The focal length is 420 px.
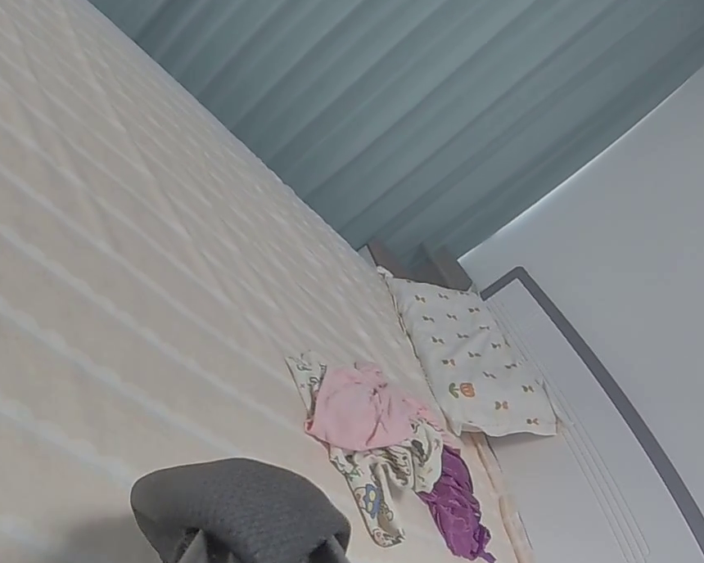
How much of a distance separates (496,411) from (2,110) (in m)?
1.26

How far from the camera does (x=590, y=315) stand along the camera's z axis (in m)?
1.41

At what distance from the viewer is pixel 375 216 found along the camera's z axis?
1.87 metres

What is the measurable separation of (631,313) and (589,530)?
2.283 feet

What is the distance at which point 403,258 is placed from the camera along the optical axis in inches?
80.10

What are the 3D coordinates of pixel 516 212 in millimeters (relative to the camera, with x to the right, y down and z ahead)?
(782, -322, 1983)

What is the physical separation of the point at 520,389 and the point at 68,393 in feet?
4.00

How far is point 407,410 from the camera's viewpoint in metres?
0.66

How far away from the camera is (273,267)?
2.640 ft

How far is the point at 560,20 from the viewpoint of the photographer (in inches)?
59.07

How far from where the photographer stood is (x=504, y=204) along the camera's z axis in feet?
6.39

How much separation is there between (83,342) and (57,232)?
133mm

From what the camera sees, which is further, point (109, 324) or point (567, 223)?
point (567, 223)

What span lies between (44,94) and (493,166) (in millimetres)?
1724

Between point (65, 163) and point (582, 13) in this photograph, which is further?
point (582, 13)

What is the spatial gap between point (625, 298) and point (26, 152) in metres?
1.64

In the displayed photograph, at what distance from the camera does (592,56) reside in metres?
1.60

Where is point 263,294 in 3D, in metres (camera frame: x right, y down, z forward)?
(-0.145, 0.021, 0.690)

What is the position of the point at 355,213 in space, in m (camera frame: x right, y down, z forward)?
(0.020, -0.294, 1.837)

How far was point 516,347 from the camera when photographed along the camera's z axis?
1.49 m

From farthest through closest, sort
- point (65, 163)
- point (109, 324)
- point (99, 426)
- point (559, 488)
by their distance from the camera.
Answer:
point (559, 488), point (65, 163), point (109, 324), point (99, 426)

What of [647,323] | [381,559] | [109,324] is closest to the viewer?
[109,324]

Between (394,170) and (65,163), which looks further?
(394,170)
